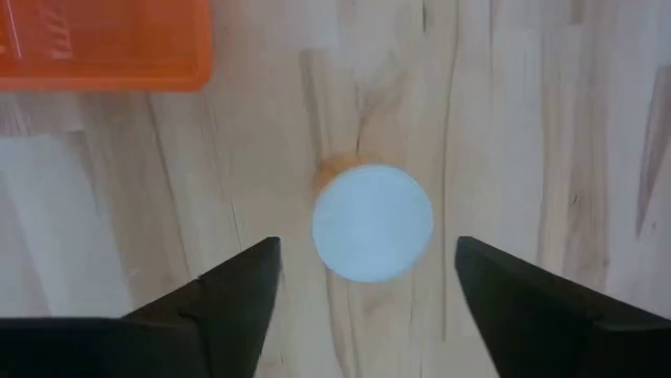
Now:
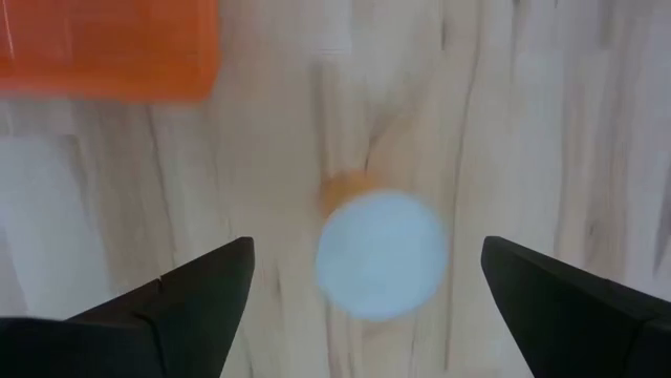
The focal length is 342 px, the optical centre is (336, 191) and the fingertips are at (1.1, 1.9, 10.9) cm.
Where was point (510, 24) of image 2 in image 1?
[487, 7]
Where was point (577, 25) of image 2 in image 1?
[550, 6]
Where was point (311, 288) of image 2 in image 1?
[311, 264]
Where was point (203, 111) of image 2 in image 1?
[203, 102]
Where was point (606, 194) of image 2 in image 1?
[587, 164]
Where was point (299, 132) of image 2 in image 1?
[292, 118]
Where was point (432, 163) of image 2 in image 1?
[420, 141]
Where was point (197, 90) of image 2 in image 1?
[196, 84]
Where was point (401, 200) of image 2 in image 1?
[388, 174]
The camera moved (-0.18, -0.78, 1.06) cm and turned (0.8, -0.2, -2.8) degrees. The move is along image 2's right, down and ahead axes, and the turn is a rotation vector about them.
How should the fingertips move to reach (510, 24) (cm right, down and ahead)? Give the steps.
Same point in image 1: (487, 7)
Lens distortion: small
Without the rotation = (487, 7) rotated by (-0.8, 0.2, 2.8) degrees = (496, 20)
Disparity in x = 496 − 510 = -14 px
Pixels from centre = 496 − 336 = 160 px
Depth = (focal length × move right − pixels from centre × move ahead) / disparity = (342 × (-0.18) − 160 × 1.06) / (-14) = (-61.56 − 169.6) / (-14) = -231.16 / (-14) = 16.5 cm
Right of the camera = (x − centre x) × depth / focal length = (510 − 336) × 16.5 / 342 = 8.4 cm
Down from the camera = (y − centre y) × depth / focal length = (24 − 191) × 16.5 / 342 = -8.1 cm
Offset = (right, down, depth) − fingertips = (8.4, -8.1, 16.5) − (1.1, 1.9, 10.9) = (7.3, -10.0, 5.6) cm
If I closed now, would that point be between the fingertips? no
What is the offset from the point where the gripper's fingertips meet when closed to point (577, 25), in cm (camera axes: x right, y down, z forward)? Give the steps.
Same point in image 1: (550, 6)
Lens distortion: small
Without the rotation = (550, 6) rotated by (-0.8, 0.2, 2.8) degrees = (559, 22)
Disparity in x = 559 − 577 = -18 px
Pixels from centre = 559 − 336 = 223 px
Depth = (focal length × move right − pixels from centre × move ahead) / disparity = (342 × (-0.18) − 223 × 1.06) / (-18) = (-61.56 − 236.38) / (-18) = -297.94 / (-18) = 16.6 cm
Right of the camera ≈ 11.8 cm
Down from the camera ≈ -8.2 cm
Offset = (right, down, depth) − fingertips = (11.8, -8.2, 16.6) − (1.1, 1.9, 10.9) = (10.7, -10.1, 5.7) cm
If I closed now, would that point be between the fingertips? no
